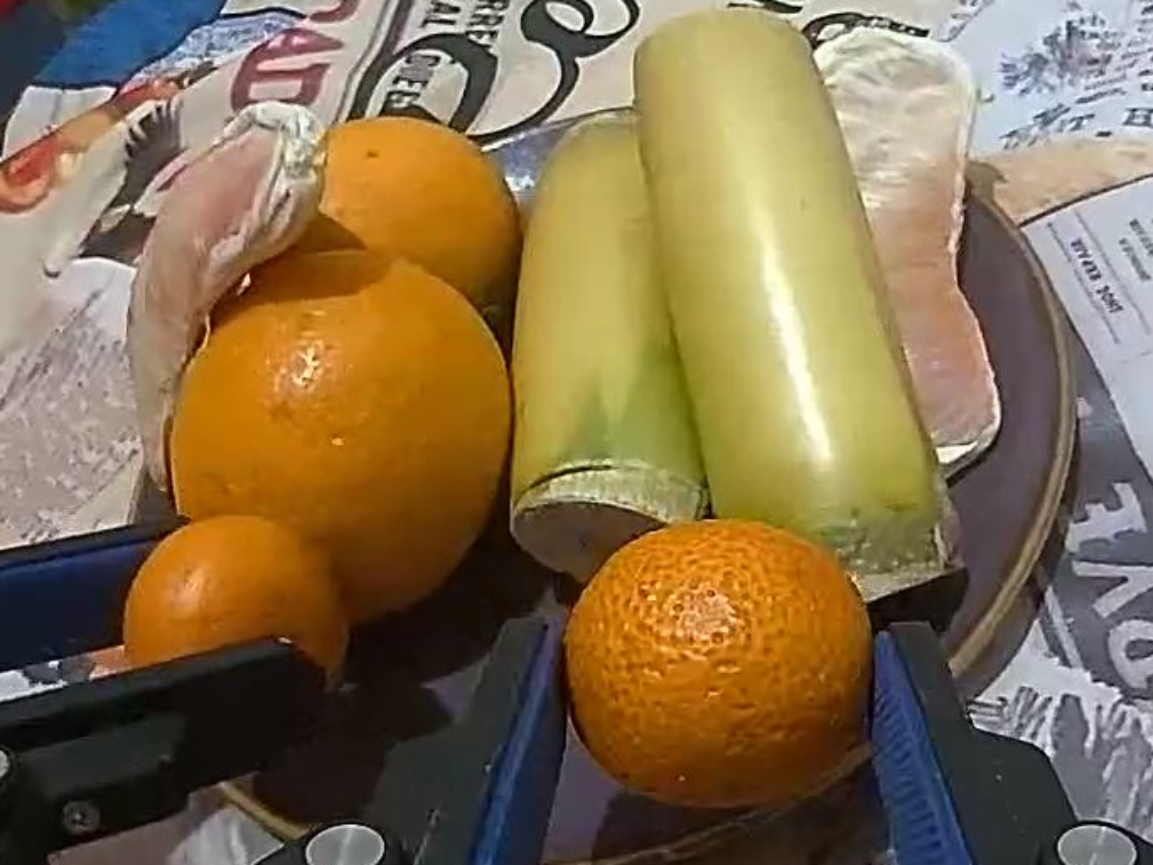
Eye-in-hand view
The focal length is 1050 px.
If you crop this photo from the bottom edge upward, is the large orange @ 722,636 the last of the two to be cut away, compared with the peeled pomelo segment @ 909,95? no
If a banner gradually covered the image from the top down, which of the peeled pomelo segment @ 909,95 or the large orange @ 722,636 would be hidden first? the peeled pomelo segment
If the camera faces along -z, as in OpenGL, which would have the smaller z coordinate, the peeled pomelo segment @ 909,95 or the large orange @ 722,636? the peeled pomelo segment
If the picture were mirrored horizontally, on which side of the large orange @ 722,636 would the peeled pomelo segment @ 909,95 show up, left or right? left
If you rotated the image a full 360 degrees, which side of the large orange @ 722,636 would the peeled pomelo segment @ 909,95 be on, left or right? right
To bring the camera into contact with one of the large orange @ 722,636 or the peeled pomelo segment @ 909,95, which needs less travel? the large orange
